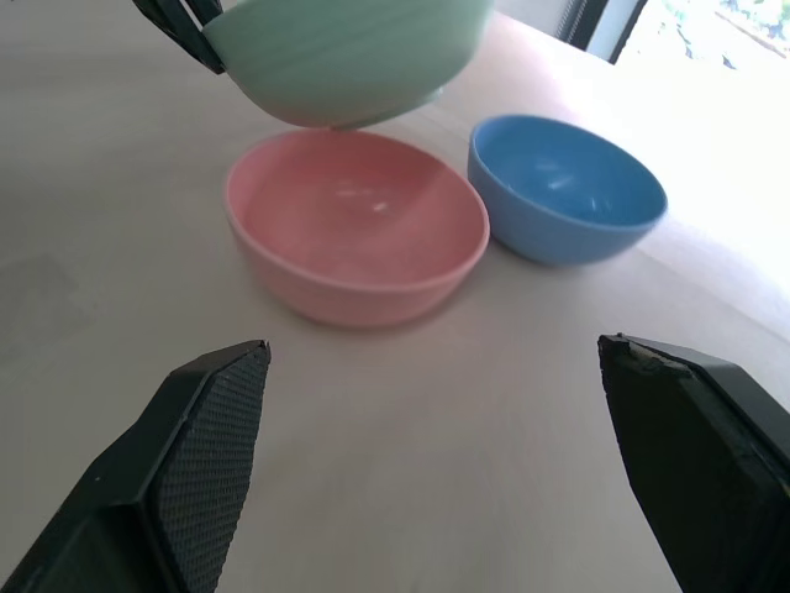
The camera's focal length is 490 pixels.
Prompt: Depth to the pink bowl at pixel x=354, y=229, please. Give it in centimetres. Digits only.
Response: 28.6

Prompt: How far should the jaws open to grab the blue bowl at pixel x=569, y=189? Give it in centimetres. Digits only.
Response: 11.3

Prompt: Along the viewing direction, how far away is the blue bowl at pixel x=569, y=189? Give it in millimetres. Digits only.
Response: 347

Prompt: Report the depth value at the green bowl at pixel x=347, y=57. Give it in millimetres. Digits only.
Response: 187

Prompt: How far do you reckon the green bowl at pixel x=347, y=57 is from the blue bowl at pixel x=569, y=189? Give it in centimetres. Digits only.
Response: 21.6

